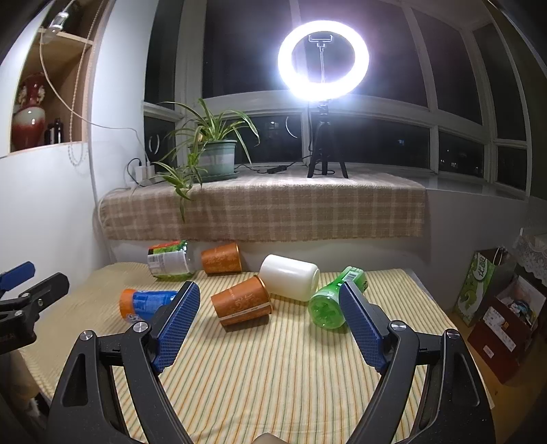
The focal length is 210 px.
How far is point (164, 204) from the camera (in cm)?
47.9
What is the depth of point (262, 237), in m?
0.481
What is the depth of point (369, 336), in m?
0.072
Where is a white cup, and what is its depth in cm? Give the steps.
Location: (289, 278)
Edge pixels: (284, 296), (293, 259)
Span in pixels = √((293 - 284)² + (296 - 259)²) = 38 px
Actual span ≈ 6.8 cm
Depth = focal length × actual span / span in pixels = 210 × 6.8 / 38 = 37.6 cm
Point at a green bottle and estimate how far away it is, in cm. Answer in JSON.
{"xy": [325, 312], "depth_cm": 28.6}
